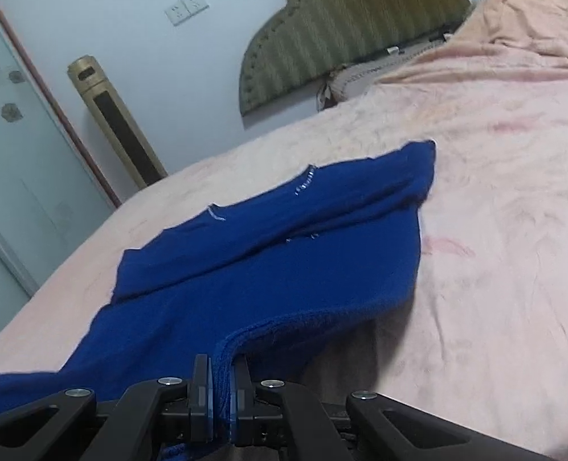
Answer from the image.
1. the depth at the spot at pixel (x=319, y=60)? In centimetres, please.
It's about 166.3 cm away.
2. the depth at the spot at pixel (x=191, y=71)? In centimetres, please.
It's about 171.2 cm away.
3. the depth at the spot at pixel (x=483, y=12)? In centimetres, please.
It's about 82.8 cm away.
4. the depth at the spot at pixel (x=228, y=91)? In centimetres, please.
It's about 175.1 cm away.
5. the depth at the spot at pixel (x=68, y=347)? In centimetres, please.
It's about 48.4 cm away.
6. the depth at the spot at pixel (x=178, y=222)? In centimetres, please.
It's about 73.8 cm away.
